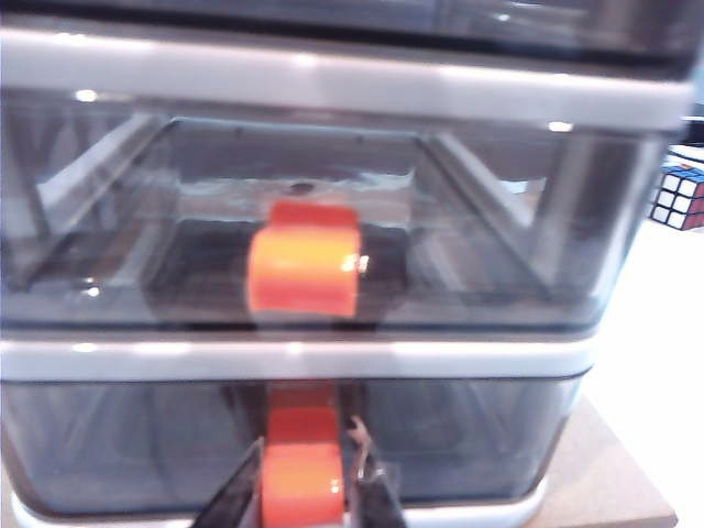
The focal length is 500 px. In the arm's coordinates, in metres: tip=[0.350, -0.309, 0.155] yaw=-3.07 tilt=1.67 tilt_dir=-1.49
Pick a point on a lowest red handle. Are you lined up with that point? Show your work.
Lowest red handle: pixel (303, 483)
Where the gripper would land if lowered vertically: (312, 465)
Gap right in the image ~ -0.001 m
Gap up in the image ~ -0.001 m
Image right, in the arm's axes = (cos(yaw), sin(yaw)) = (cos(-3.07), sin(-3.07)) = (-0.997, -0.072)
Image up, in the arm's axes = (-sin(yaw), cos(yaw)) = (0.072, -0.997)
Move = gap right * image right + gap up * image up = -0.001 * (-0.997, -0.072) + (-0.001) * (0.072, -0.997) = (0.001, 0.001) m
Target = tip + move = (0.350, -0.309) + (0.001, 0.001) = (0.351, -0.308) m
Distance to move = sqrt(0.001**2 + 0.001**2) = 0.001 m
Lined up (within 0.02 m)? 0.001 < 0.02, so yes
